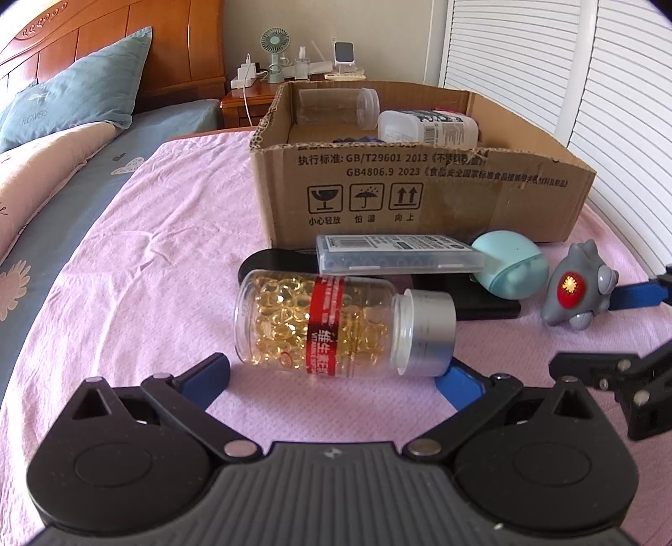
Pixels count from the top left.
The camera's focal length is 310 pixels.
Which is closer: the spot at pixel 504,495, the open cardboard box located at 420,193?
The spot at pixel 504,495, it seems.
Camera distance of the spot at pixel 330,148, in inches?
Approximately 6.1 in.
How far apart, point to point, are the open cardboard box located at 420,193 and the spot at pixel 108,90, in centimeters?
About 99.7 cm, straight-line.
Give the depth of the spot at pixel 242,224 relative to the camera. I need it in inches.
Looks like 9.2 in.
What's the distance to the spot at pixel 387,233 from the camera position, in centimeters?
Maybe 20.0 cm.
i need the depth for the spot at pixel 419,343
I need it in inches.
Approximately 4.7 in.
